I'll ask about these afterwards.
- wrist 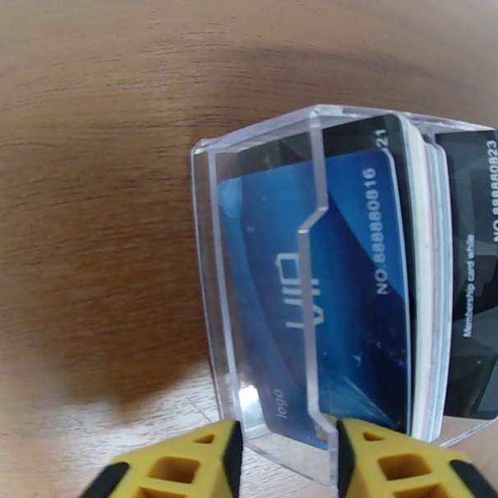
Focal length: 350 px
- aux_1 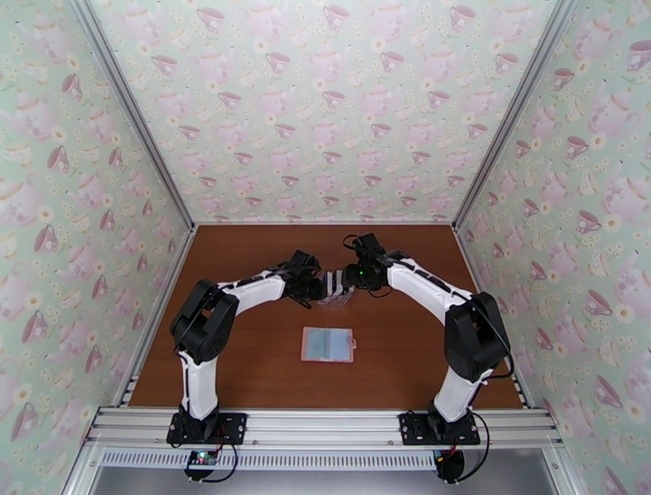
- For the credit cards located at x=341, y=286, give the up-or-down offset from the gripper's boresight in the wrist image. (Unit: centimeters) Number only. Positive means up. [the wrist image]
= +4.7
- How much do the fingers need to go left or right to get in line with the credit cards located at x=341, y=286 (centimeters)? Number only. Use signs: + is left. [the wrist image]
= -0.7
